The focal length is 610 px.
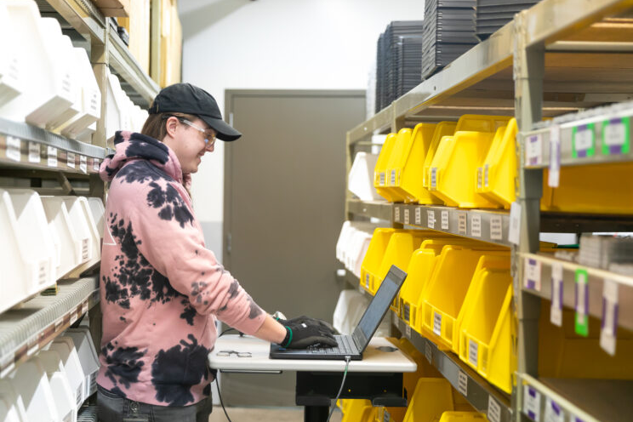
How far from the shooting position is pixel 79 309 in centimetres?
213

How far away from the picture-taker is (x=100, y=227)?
8.12 feet

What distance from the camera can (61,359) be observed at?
2.16m

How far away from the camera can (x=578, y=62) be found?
1.91 meters

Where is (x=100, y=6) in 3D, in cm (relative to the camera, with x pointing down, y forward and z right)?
(-81, 243, -86)

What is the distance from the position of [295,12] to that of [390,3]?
857 millimetres

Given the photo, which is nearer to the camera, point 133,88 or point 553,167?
point 553,167

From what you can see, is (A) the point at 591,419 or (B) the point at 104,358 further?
(B) the point at 104,358

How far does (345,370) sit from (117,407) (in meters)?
0.80

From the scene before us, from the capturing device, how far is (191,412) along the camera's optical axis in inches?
84.9

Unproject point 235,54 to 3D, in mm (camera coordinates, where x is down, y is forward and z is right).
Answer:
(-1401, 5489, -729)

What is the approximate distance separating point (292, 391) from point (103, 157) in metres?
3.50

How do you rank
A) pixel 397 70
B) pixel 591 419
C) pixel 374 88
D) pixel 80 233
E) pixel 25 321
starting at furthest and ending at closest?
1. pixel 374 88
2. pixel 397 70
3. pixel 80 233
4. pixel 25 321
5. pixel 591 419

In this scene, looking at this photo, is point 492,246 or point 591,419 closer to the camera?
point 591,419

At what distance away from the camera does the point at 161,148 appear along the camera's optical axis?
84.8 inches

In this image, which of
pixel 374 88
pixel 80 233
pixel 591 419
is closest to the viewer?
pixel 591 419

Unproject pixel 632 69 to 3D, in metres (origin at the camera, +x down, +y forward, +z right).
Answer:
(-0.47, 2.00, 1.04)

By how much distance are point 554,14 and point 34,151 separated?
1314mm

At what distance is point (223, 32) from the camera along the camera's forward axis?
5477 millimetres

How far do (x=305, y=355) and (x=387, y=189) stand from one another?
1.04 metres

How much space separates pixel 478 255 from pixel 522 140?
801 millimetres

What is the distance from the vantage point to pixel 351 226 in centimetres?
430

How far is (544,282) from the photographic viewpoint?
1.38 metres
